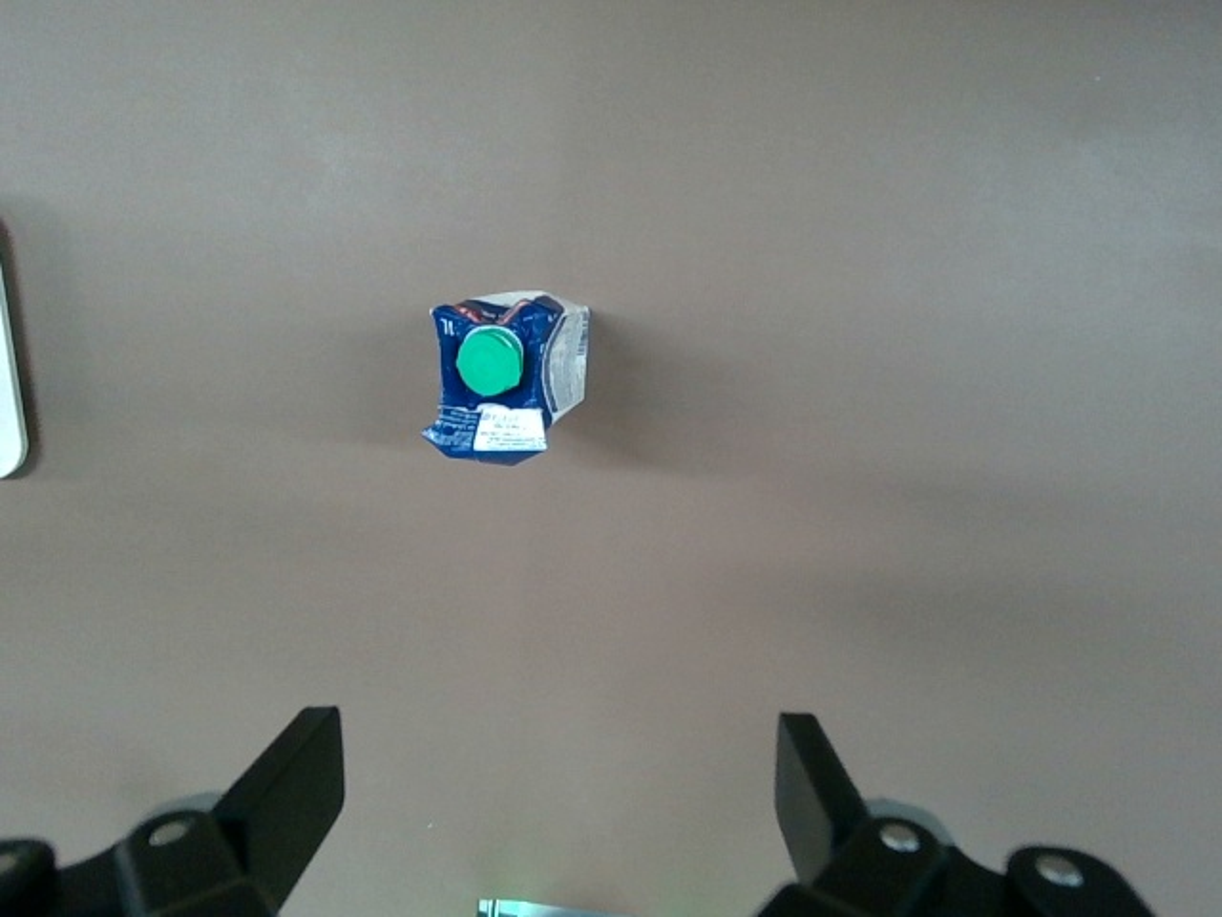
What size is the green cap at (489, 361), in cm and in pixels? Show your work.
Actual size ≈ 3.3 cm
Endpoints: (489, 327), (489, 396)
Apparent size = 396 - 327 = 69 px
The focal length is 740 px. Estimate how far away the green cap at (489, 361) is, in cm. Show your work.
Distance = focal length · actual size / apparent size = 740 · 3.3 / 69 = 35.4 cm
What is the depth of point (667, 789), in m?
0.639
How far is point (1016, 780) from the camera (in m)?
0.621
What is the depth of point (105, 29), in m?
0.515
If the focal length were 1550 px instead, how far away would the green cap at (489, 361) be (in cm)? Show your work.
Distance = focal length · actual size / apparent size = 1550 · 3.3 / 69 = 74.1 cm
